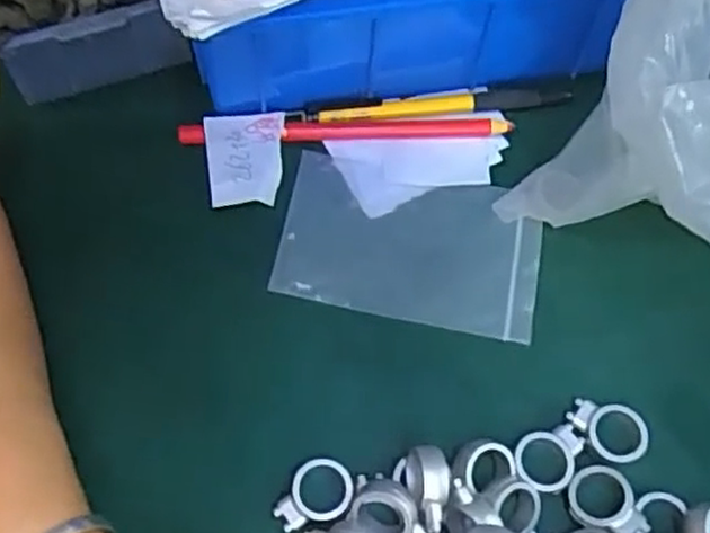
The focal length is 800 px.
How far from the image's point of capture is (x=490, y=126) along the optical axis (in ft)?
1.376

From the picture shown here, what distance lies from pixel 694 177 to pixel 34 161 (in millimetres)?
309

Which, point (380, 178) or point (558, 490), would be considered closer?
point (558, 490)

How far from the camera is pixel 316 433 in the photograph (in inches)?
13.60

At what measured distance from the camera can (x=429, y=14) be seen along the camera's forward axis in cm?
41.3

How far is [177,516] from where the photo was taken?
333 mm

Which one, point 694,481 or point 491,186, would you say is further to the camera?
point 491,186

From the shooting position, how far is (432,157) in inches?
16.35

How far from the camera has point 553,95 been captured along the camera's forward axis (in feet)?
1.411

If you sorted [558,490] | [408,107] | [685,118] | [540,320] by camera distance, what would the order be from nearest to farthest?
[685,118] < [558,490] < [540,320] < [408,107]

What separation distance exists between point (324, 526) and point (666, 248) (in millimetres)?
215

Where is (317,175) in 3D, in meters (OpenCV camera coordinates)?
(-0.019, -0.047, 0.409)

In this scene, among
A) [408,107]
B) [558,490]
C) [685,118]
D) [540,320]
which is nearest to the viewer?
[685,118]

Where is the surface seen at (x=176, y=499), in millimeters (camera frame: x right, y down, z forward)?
(-75, 99, 335)

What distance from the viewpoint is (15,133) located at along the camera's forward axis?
41.6cm

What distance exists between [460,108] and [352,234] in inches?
3.66

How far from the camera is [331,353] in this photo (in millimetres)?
366

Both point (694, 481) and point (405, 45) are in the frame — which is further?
point (405, 45)

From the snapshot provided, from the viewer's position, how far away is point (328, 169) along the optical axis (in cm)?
41.2

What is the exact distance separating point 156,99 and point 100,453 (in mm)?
195

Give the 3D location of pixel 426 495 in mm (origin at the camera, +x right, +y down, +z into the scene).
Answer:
(29, 91, 318)

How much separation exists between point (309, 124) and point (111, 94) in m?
0.112

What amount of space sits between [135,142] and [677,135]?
269 mm
